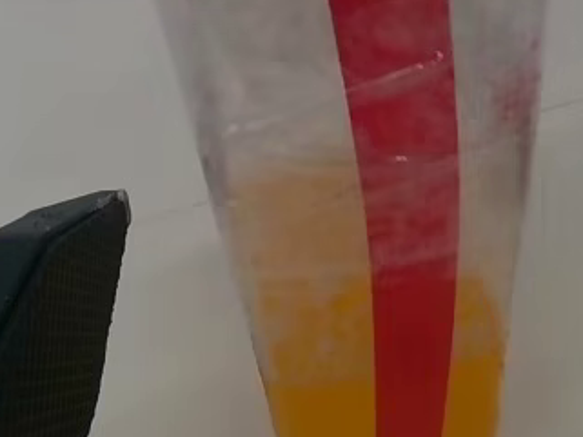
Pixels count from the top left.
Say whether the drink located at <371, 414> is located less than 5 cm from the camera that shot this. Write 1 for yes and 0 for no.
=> 0
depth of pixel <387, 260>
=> 9.9 cm.
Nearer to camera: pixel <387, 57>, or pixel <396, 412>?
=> That would be pixel <387, 57>.
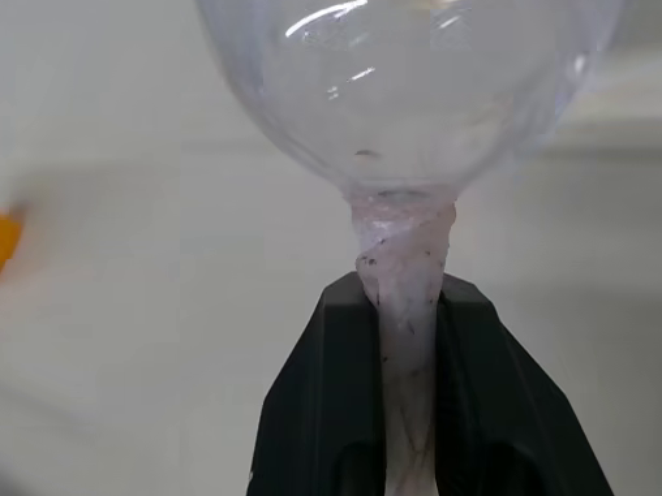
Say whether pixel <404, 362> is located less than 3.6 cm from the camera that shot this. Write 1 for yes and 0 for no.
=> 0
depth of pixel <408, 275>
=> 7.5 cm.
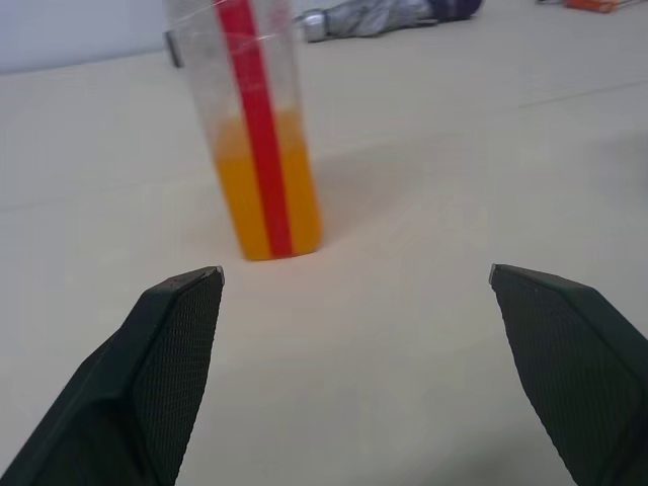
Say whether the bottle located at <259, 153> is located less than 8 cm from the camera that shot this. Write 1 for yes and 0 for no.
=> 0
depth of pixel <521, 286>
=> 8.9 cm.
